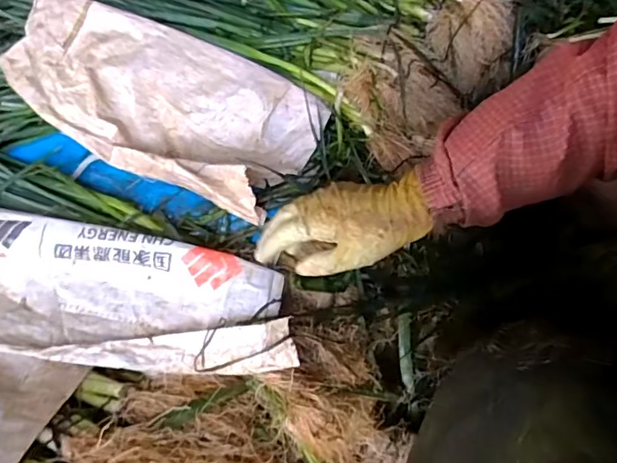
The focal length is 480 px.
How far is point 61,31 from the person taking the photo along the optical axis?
28.01 inches

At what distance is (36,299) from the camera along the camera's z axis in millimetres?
574

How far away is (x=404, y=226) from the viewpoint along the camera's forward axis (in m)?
0.403

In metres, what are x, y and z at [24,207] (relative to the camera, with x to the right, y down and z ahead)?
(-0.357, -0.031, 0.606)

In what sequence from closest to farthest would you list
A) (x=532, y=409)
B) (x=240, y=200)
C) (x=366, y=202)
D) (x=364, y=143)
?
(x=532, y=409) < (x=366, y=202) < (x=240, y=200) < (x=364, y=143)

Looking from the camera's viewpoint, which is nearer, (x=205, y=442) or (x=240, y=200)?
(x=205, y=442)

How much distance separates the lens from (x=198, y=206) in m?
0.598

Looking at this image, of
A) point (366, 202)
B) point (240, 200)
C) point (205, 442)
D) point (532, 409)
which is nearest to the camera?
point (532, 409)

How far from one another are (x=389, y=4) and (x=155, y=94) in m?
0.379

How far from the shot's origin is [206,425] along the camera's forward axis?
0.468m

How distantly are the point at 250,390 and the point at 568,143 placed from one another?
378mm

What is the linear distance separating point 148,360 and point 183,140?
298mm

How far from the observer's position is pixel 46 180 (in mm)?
624

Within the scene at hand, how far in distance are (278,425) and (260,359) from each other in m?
0.071

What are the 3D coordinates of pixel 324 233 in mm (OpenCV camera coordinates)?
(13, 1, 416)

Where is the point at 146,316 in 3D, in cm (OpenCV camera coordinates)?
(-17.8, 9.4, 53.4)

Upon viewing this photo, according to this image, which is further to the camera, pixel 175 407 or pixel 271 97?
pixel 271 97

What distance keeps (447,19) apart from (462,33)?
0.030 meters

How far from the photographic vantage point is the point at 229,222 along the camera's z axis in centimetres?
58.6

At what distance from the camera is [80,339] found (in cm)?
52.9

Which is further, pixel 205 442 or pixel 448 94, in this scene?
pixel 448 94

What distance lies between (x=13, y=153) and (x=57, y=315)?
0.281 m

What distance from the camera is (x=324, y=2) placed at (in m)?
0.719
